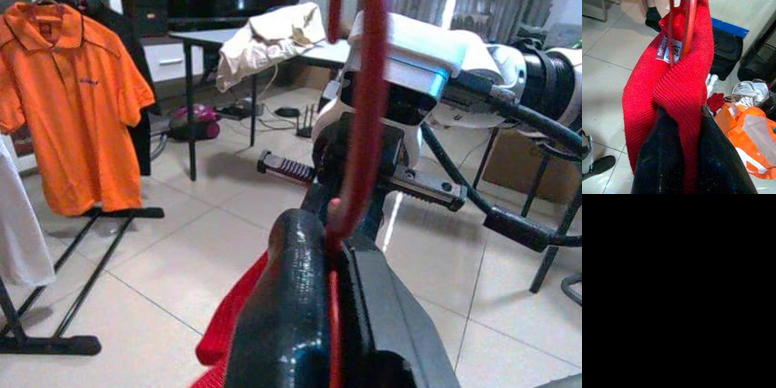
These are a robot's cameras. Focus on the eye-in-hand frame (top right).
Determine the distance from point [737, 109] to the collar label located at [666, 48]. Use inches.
30.2 in
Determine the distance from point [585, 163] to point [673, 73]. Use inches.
26.2 in
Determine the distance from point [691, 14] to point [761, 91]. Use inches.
42.2 in
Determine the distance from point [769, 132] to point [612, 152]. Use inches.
30.4 in
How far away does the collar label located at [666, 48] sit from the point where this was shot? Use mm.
123 mm
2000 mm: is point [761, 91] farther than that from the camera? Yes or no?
no
